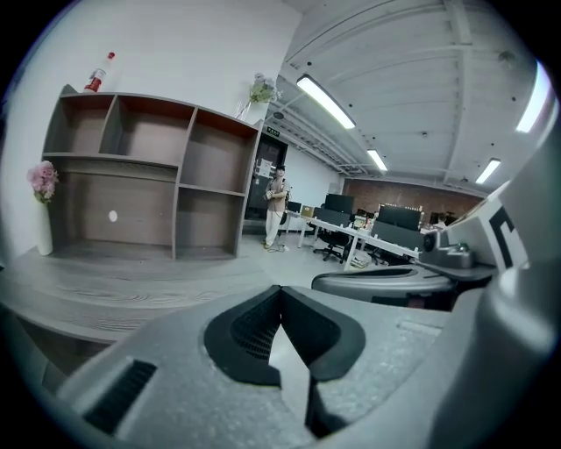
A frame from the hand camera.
Of the spot at (304, 124) and the spot at (161, 267), the one farther from the camera is the spot at (304, 124).
Of the spot at (346, 169) and the spot at (351, 229), the one farther from the camera is the spot at (346, 169).
Of the spot at (184, 269) and the spot at (209, 261), the one farther from the camera is the spot at (209, 261).
Measured from the camera, the spot at (182, 250) is 488 mm away.
The vector from the spot at (184, 269) to the spot at (161, 267) has a length of 82 mm.
Taking depth into account, the spot at (351, 229) and the spot at (209, 261) are 2189 mm apart.
